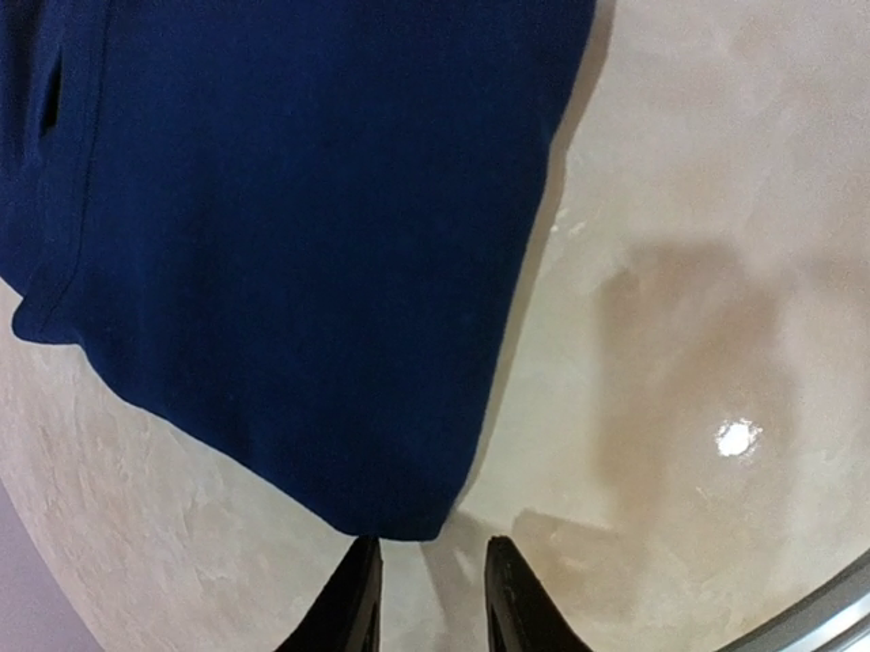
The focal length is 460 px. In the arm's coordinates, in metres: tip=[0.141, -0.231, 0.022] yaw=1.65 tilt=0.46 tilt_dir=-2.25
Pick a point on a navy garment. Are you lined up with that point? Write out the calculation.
Navy garment: pixel (269, 200)
Going straight down, the gripper lands at: (460, 515)
Offset right in the image ~ -0.049 m
Offset up in the image ~ 0.080 m
Image right, in the arm's axes = (cos(yaw), sin(yaw)) = (cos(1.65), sin(1.65)) = (-0.079, 0.997)
Image up, in the arm's axes = (-sin(yaw), cos(yaw)) = (-0.997, -0.079)
Move = offset right * image right + offset up * image up = -0.049 * (-0.079, 0.997) + 0.080 * (-0.997, -0.079) = (-0.076, -0.055) m
Goal = tip + move = (0.141, -0.231) + (-0.076, -0.055) = (0.065, -0.286) m
Distance to move = sqrt((-0.076)**2 + (-0.055)**2) = 0.094 m
Lined up (within 0.02 m)? 0.094 >= 0.02, so no
